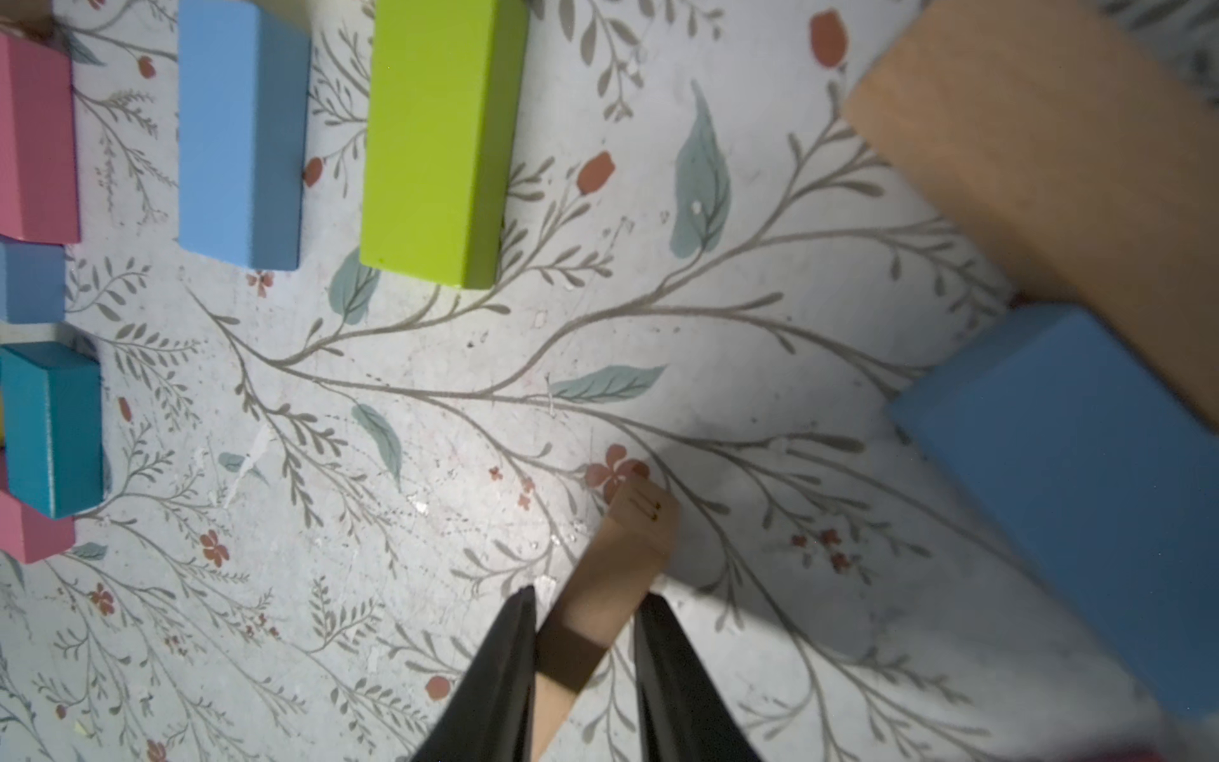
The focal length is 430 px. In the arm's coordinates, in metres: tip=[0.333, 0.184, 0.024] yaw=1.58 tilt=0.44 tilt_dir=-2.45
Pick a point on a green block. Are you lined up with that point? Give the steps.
Green block: pixel (451, 49)
Where the gripper would land: (594, 617)
Gap right in the picture ≈ -0.033 m
Gap up in the picture ≈ 0.113 m
Picture right, in the arm's axes = (cos(yaw), sin(yaw)) = (cos(1.58), sin(1.58)) = (-0.009, 1.000)
Picture up, in the arm's axes = (-sin(yaw), cos(yaw)) = (-1.000, -0.009)
Move = gap right × picture right + gap up × picture up = -0.033 × (-0.009, 1.000) + 0.113 × (-1.000, -0.009) = (-0.113, -0.034) m
Target = tip + move = (0.333, 0.184) + (-0.113, -0.034) = (0.220, 0.150) m
Length of the move = √((-0.113)² + (-0.034)²) = 0.118 m
Lined up (within 0.02 m)? 0.118 ≥ 0.02, so no
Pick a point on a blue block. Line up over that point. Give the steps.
Blue block: pixel (243, 56)
Where the gripper would land: (594, 617)
Gap right in the picture ≈ -0.093 m
Gap up in the picture ≈ 0.121 m
Picture right, in the arm's axes = (cos(yaw), sin(yaw)) = (cos(1.58), sin(1.58)) = (-0.009, 1.000)
Picture up, in the arm's axes = (-sin(yaw), cos(yaw)) = (-1.000, -0.009)
Move = gap right × picture right + gap up × picture up = -0.093 × (-0.009, 1.000) + 0.121 × (-1.000, -0.009) = (-0.120, -0.094) m
Target = tip + move = (0.333, 0.184) + (-0.120, -0.094) = (0.213, 0.090) m
Length of the move = √((-0.120)² + (-0.094)²) = 0.152 m
Lined up already (within 0.02 m)? 0.152 ≥ 0.02, so no
